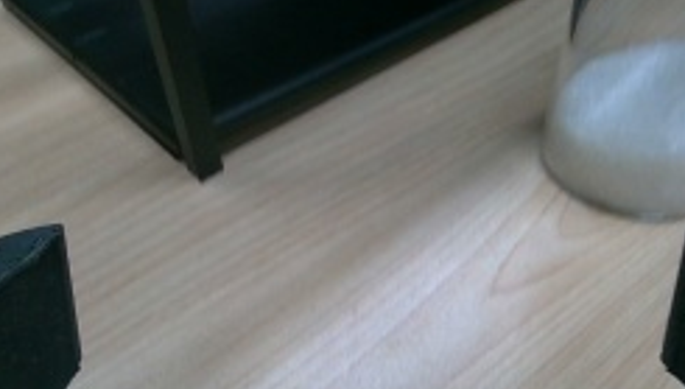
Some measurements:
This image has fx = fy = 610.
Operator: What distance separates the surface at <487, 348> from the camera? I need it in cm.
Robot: It's roughly 22.8cm from the lens.
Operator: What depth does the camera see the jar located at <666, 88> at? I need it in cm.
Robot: About 25.3cm from the camera.
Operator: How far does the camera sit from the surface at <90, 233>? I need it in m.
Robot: Close to 0.281m.
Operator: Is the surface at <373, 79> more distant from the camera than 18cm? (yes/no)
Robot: yes
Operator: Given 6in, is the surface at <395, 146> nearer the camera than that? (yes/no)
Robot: no
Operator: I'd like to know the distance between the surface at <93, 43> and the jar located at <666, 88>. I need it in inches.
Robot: ~13.0in
